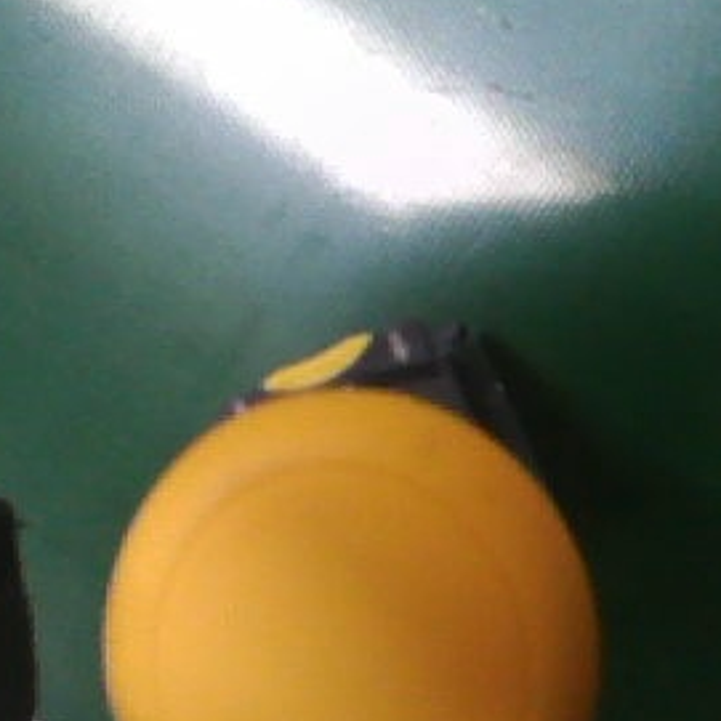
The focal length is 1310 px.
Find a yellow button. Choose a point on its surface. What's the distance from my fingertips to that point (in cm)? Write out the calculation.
Where the fingertips would meet: pixel (412, 592), depth ≈ 11.7 cm
Yellow button: pixel (355, 650), depth ≈ 9.5 cm
Forward = object depth − fingertip depth = 9.5 − 11.7 = -2.2 cm
Right of the fingertips ≈ -0.5 cm
Down from the fingertips ≈ -0.2 cm
Straight-line distance = √(forward² + right² + down²) = √((-2.2)² + (-0.5)² + (-0.2)²) = 2.3 cm
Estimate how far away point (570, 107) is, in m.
0.172
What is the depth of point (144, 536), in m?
0.103
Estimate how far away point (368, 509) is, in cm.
9.9
